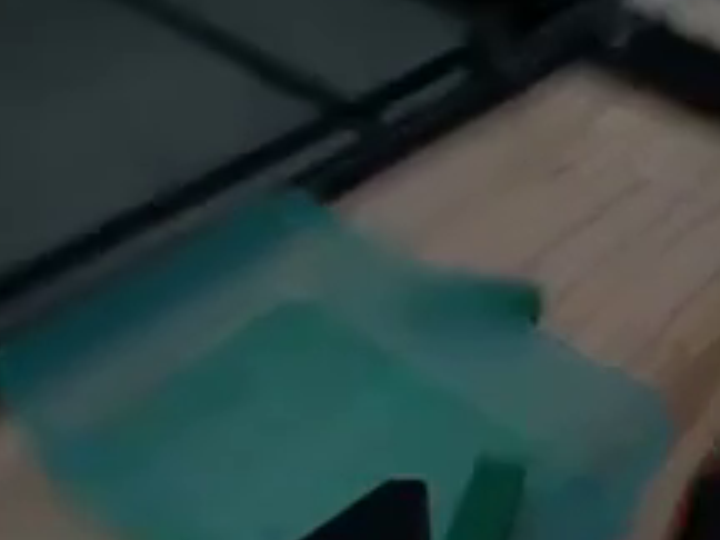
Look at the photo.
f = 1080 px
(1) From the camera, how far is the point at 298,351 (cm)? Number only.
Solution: 59.9
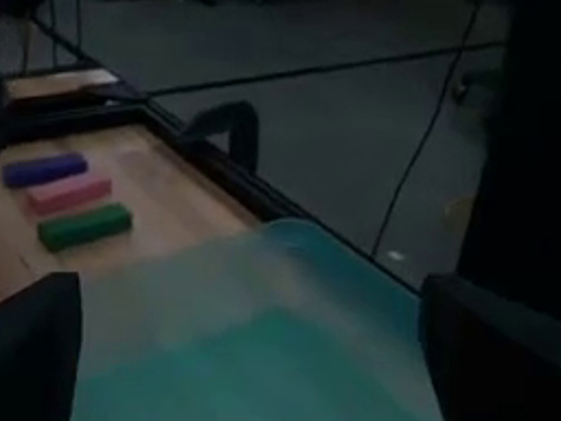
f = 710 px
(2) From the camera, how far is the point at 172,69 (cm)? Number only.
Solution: 335.8
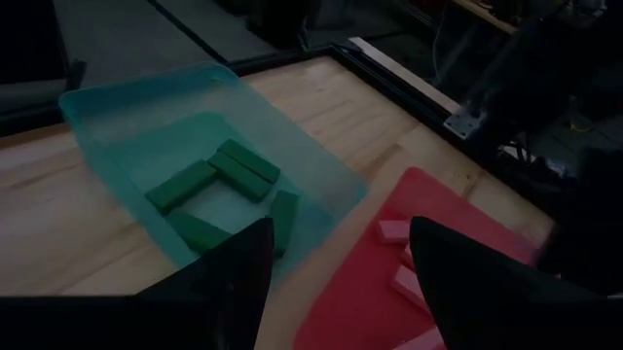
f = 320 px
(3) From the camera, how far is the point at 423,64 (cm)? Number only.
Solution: 316.0
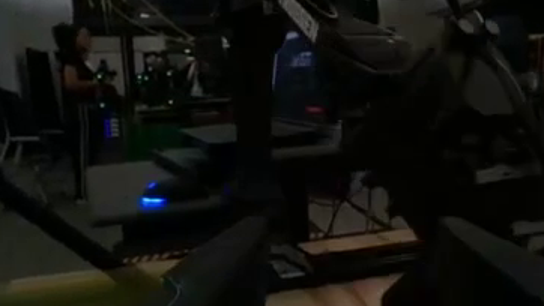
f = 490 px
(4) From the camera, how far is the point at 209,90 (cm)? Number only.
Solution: 406.1
